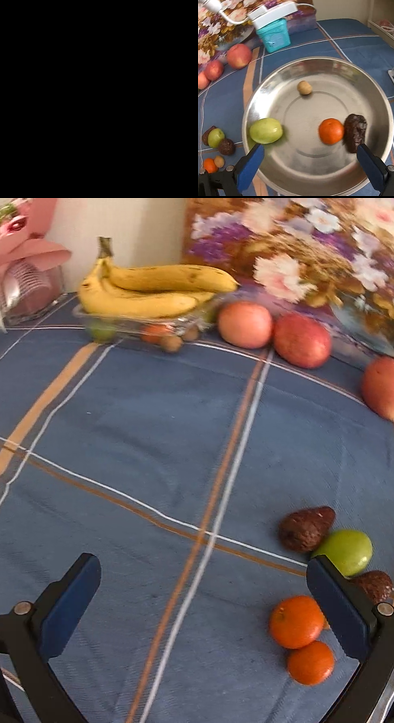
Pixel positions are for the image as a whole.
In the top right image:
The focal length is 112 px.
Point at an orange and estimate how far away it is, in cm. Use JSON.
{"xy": [331, 131], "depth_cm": 13.7}
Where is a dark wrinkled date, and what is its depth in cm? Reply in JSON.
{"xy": [355, 132], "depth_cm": 13.2}
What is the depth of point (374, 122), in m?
0.151
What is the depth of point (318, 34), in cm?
27.4
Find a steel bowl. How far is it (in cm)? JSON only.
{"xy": [379, 100], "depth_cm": 14.6}
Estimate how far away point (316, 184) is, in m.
0.129
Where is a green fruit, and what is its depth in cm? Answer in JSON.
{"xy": [266, 130], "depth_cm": 14.4}
